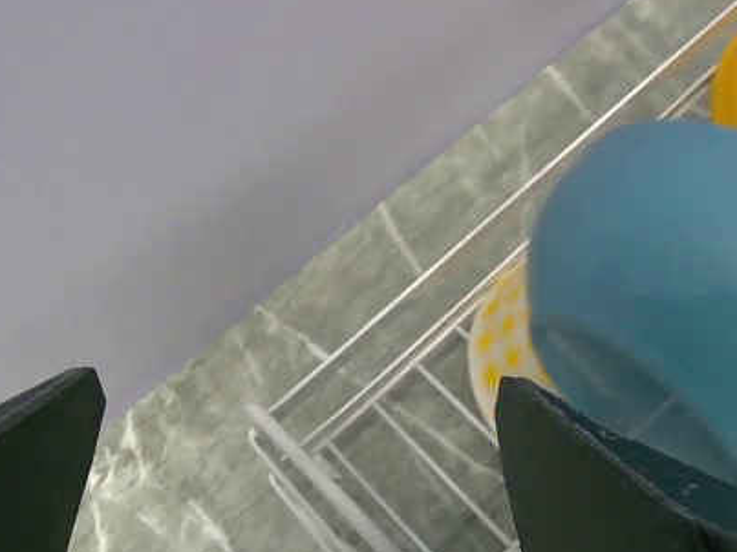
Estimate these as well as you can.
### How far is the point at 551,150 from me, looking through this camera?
431mm

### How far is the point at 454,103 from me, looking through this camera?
408mm

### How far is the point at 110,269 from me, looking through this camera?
287mm

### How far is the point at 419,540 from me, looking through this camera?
324mm

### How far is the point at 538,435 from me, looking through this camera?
123mm

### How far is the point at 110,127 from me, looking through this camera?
241mm

